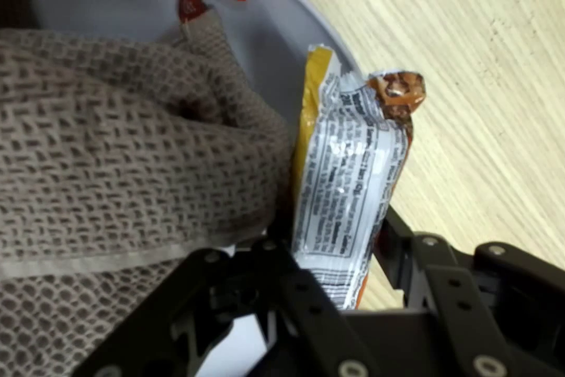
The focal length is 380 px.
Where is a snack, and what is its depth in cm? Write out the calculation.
Pixel: (355, 127)
Edge pixels: (292, 166), (391, 194)
Size in the image = √((391 - 292)² + (194 - 166)²) = 103 px
Physical size ≈ 3.6 cm
Distance from the camera = focal length × physical size / size in the image = 380 × 3.6 / 103 = 13.3 cm
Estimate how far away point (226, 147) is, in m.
0.127
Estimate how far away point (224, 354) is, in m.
0.250
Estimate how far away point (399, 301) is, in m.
0.258
